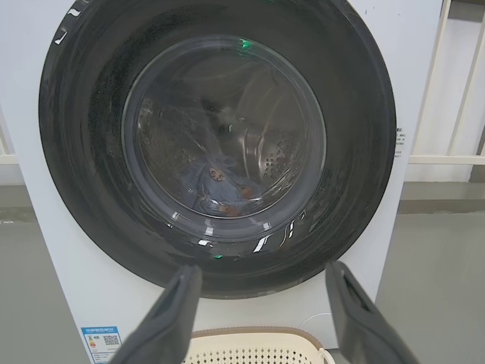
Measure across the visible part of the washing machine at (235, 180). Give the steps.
Real size ≈ 55.5 cm
Edge pixels: (25, 180), (402, 180)
Size in the image = 402 - 25 = 377 px
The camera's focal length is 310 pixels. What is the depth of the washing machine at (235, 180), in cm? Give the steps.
Depth = focal length × real size / size in the image = 310 × 55.5 / 377 = 45.6 cm
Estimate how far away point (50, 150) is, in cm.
37.6
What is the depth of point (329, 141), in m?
0.429
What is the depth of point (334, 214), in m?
0.465
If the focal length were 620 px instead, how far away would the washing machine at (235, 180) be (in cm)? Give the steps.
Depth = focal length × real size / size in the image = 620 × 55.5 / 377 = 91.3 cm
